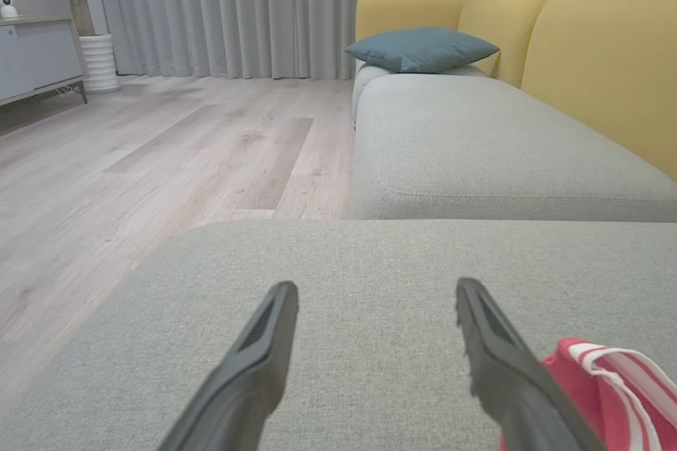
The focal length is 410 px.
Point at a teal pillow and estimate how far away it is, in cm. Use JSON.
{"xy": [428, 49], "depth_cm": 157.1}
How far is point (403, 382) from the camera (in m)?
0.259
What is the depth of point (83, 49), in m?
2.609
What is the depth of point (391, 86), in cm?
128.9
